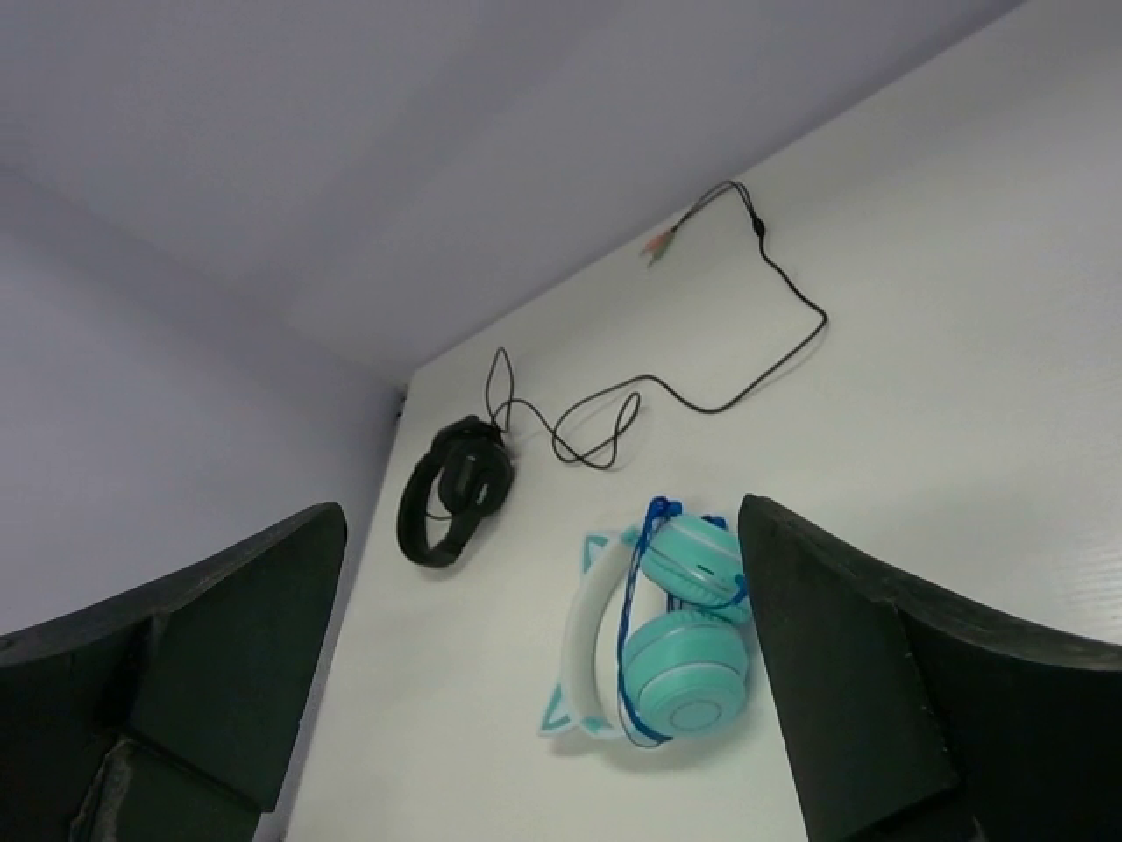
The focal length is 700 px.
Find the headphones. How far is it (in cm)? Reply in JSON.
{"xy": [468, 456], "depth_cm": 73.5}
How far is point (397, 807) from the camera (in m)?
0.655
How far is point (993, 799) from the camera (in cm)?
6.4
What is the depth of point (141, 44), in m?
0.698
